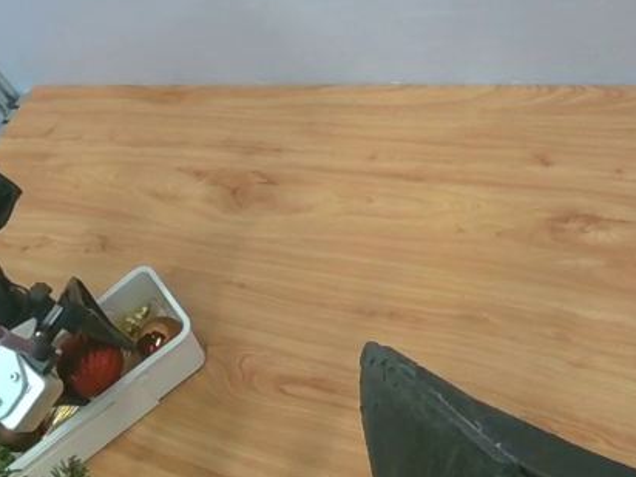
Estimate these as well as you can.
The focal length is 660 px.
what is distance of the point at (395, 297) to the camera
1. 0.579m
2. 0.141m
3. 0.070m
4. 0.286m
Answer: 1
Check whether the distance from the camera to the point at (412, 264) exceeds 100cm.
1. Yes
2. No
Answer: 2
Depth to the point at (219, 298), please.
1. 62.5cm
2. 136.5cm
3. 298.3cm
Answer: 1
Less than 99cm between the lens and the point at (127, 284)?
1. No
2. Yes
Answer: 2
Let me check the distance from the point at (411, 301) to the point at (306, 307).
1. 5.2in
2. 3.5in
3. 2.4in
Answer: 2
